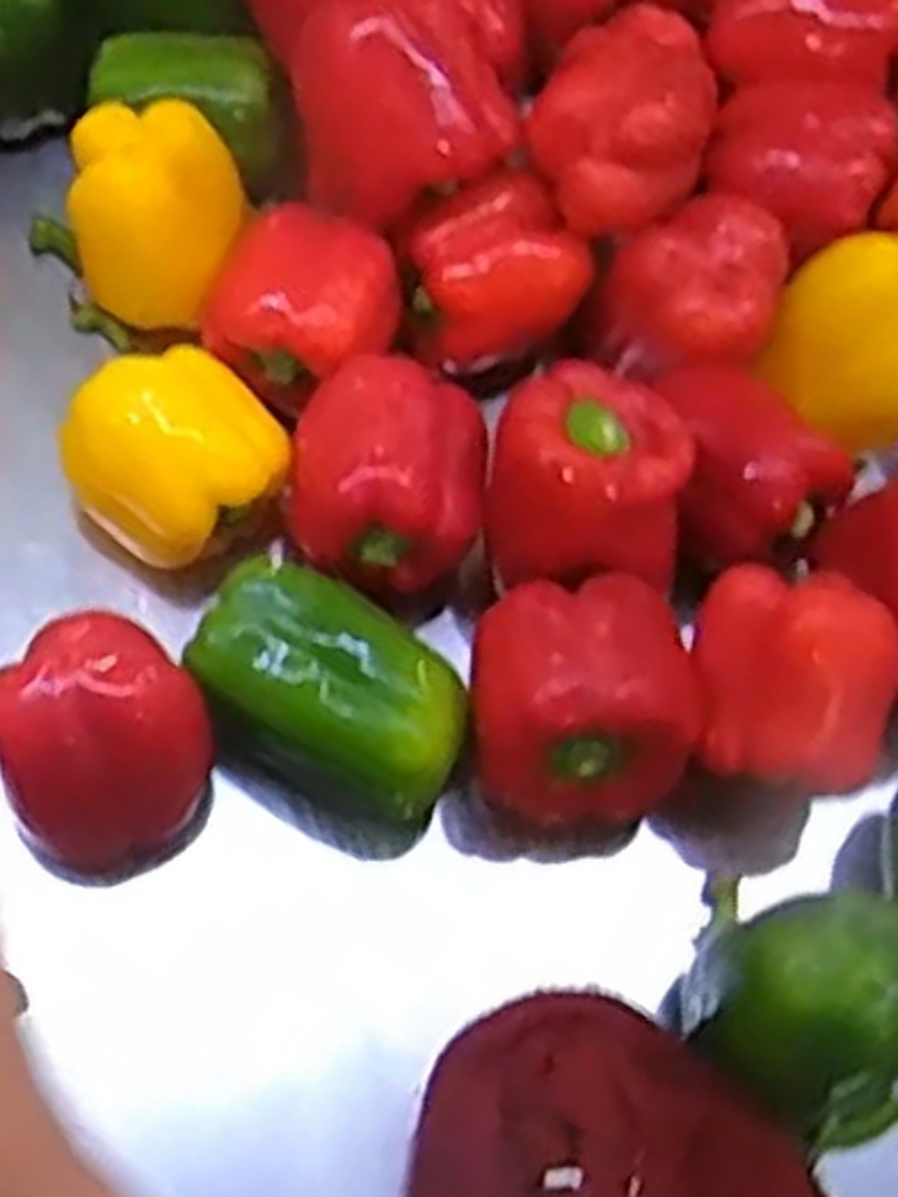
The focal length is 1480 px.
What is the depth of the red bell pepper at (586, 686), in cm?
57.4
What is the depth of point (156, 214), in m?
0.638
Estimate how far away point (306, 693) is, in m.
0.550
